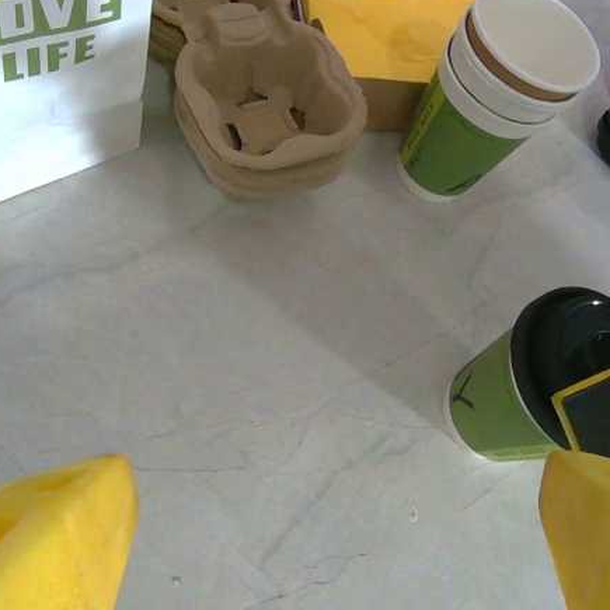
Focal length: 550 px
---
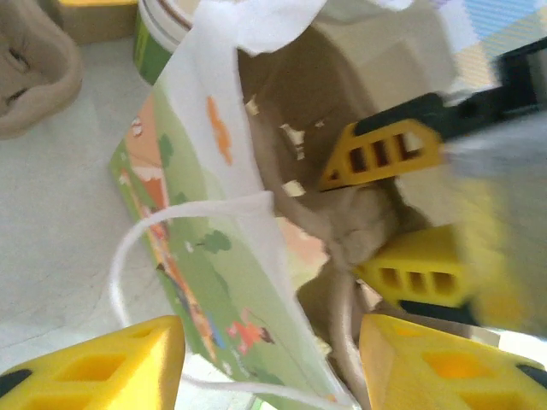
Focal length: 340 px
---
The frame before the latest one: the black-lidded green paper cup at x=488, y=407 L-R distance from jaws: Right by 3.4 inches
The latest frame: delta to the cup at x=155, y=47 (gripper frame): Left by 3.7 inches, up by 2.7 inches, forward by 9.3 inches
